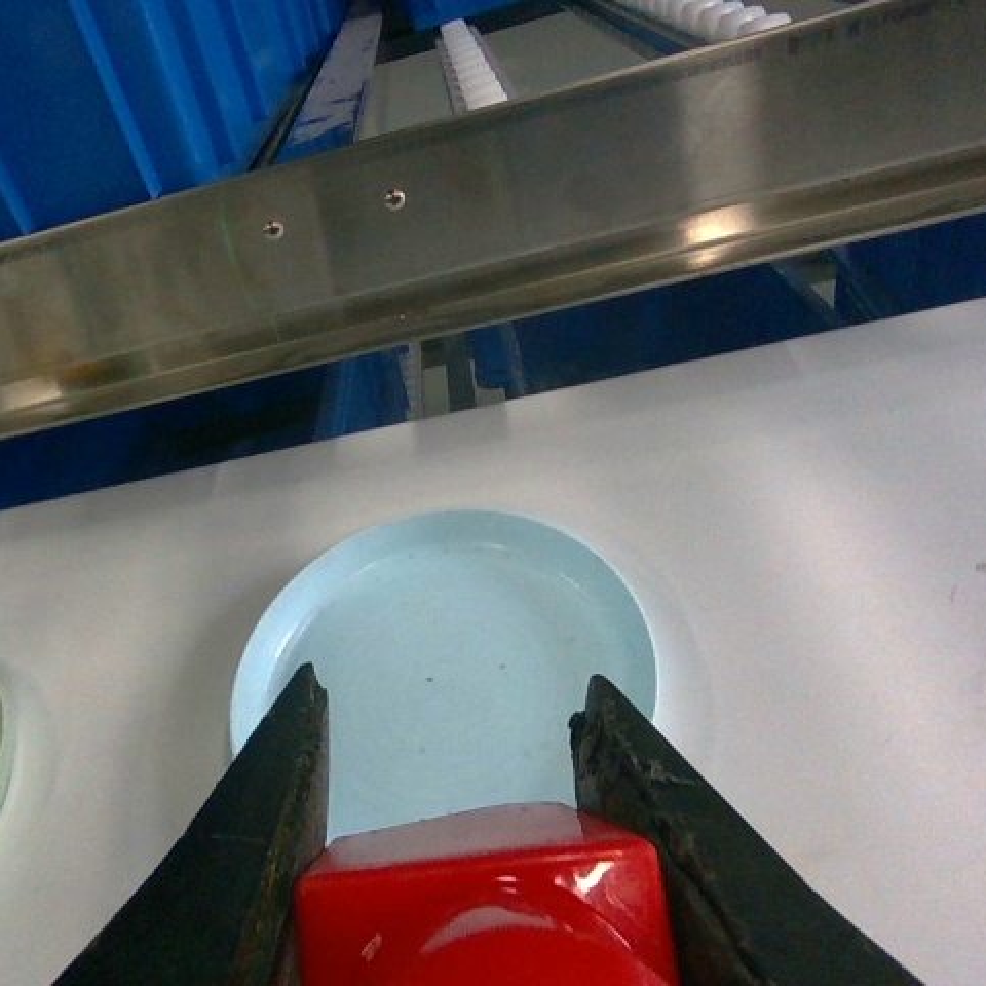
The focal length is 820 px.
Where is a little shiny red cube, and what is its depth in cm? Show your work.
Pixel: (485, 900)
Endpoints: (296, 894), (664, 894)
Span in pixels = 664 - 296 = 368 px
Actual span: about 3.2 cm
Distance from the camera = focal length * actual span / span in pixels = 820 * 3.2 / 368 = 7.1 cm
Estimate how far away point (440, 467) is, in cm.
47.5
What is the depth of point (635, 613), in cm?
35.3
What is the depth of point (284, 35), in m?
0.540
